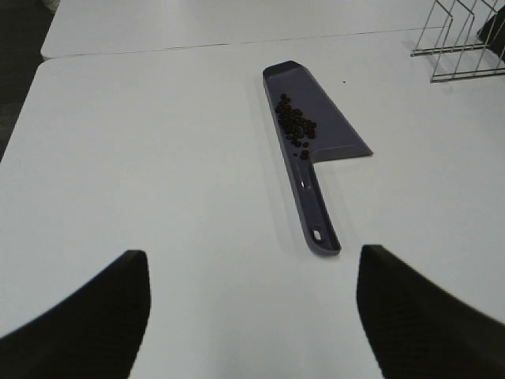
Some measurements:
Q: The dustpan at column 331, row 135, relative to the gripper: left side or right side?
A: Right
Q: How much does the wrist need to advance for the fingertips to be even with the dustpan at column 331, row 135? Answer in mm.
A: About 413 mm
